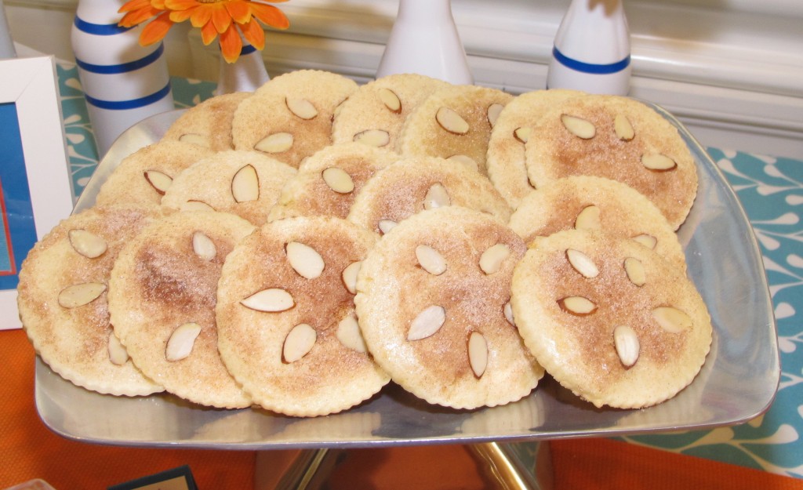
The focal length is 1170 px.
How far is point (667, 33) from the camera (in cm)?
81.6
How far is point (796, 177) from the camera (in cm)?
80.8
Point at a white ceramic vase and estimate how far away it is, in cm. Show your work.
Position in the image: (241, 72)
Opposite edges: (214, 93), (261, 58)
Span in the image = √((261 − 214)² + (93 − 58)²) = 59 px
Physical span ≈ 3.4 cm
Depth = focal length × physical span ÷ span in the image = 1170 × 3.4 ÷ 59 = 67.4 cm
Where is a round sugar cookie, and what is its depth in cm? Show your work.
Position in the image: (445, 309)
Opposite edges: (415, 215), (477, 405)
Span in the image = √((477 − 415)² + (405 − 215)²) = 200 px
Physical span ≈ 8.2 cm
Depth = focal length × physical span ÷ span in the image = 1170 × 8.2 ÷ 200 = 48.0 cm
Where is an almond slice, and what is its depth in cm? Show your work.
Position in the image: (269, 300)
Opposite edges: (240, 301), (292, 299)
Span in the image = √((292 − 240)² + (301 − 299)²) = 52 px
Physical span ≈ 2.1 cm
Depth = focal length × physical span ÷ span in the image = 1170 × 2.1 ÷ 52 = 47.2 cm
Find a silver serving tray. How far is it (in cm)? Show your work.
Position in the image: (519, 421)
Opposite edges: (41, 415), (772, 325)
Span in the image = √((772 − 41)² + (415 − 325)²) = 737 px
Physical span ≈ 29.4 cm
Depth = focal length × physical span ÷ span in the image = 1170 × 29.4 ÷ 737 = 46.7 cm
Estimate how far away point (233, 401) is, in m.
0.46
